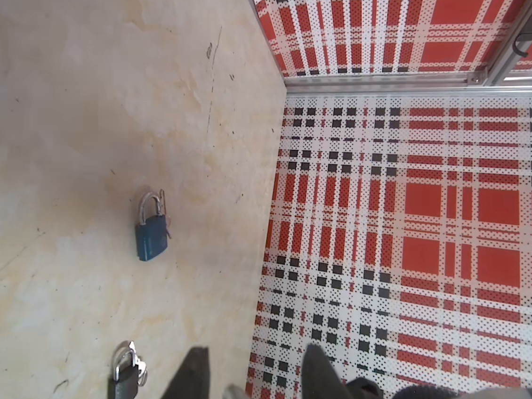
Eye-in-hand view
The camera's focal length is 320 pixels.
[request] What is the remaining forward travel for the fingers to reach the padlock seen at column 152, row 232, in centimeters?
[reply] 20.9 cm.
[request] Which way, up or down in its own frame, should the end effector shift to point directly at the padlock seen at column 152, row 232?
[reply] Down.
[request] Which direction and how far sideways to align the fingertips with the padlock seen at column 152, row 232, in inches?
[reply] 4.0 in to the left.
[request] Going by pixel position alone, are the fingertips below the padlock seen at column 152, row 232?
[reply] Yes.
